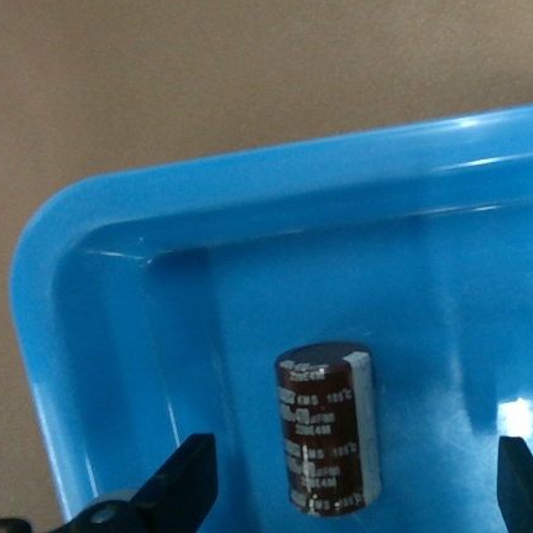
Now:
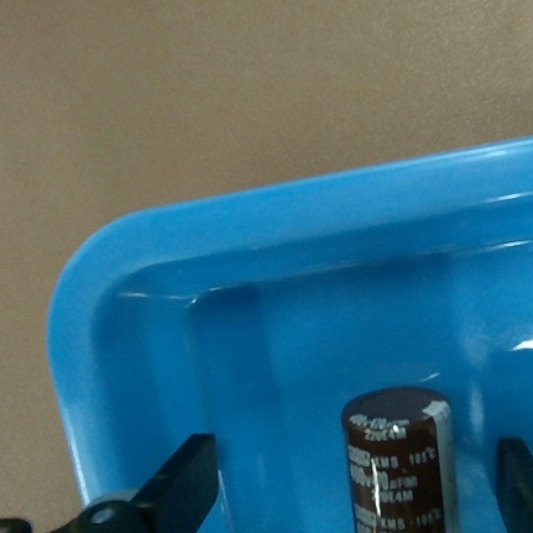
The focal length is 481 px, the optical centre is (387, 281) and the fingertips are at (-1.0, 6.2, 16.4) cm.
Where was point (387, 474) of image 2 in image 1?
[309, 411]
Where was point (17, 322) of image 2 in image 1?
out of view
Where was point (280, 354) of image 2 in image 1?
[226, 310]
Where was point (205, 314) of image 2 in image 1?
[158, 273]
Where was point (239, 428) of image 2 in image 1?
[189, 379]
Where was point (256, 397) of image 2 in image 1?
[205, 350]
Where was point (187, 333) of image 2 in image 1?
[141, 291]
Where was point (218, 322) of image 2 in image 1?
[169, 280]
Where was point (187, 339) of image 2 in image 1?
[141, 297]
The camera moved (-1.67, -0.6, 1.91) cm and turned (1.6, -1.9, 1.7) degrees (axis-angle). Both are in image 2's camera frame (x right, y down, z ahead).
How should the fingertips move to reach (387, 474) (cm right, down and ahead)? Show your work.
Match in image 1: (309, 411)
Lens distortion: small
Without the rotation = (309, 411) rotated by (-1.6, 1.9, -1.7) degrees = (329, 427)
Shift in x = 329 − 387 = -58 px
Pixels from centre = 329 − 387 = -58 px
Depth = (focal length × move right − pixels from centre × move ahead) / shift = (481 × (-1.67) − (-58) × 1.91) / (-58) = (-803.27 − (-110.78)) / (-58) = -692.49 / (-58) = 11.9 cm
Right of the camera = (x − centre x) × depth / focal length = (387 − 387) × 11.9 / 481 = 0.0 cm
Down from the camera = (y − centre y) × depth / focal length = (474 − 281) × 11.9 / 481 = 4.8 cm
From the fingertips = (right, down, depth) − fingertips = (0.0, 4.8, 11.9) − (-1.0, 6.2, 16.4) = (1.0, -1.4, -4.5) cm
Between the fingers? maybe
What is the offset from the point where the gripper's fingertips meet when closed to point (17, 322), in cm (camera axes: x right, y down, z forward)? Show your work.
Match in image 1: out of view, so can't triangulate
Depth ≈ 16.1 cm
Right of the camera = (x − centre x) × depth / focal length = (17 − 387) × 16.1 / 481 = -12.4 cm
Down from the camera = (y − centre y) × depth / focal length = (322 − 281) × 16.1 / 481 = 1.4 cm
From the fingertips = (right, down, depth) − fingertips = (-12.4, 1.4, 16.1) − (-1.0, 6.2, 16.4) = (-11.4, -4.8, -0.3) cm
Between the fingers? no
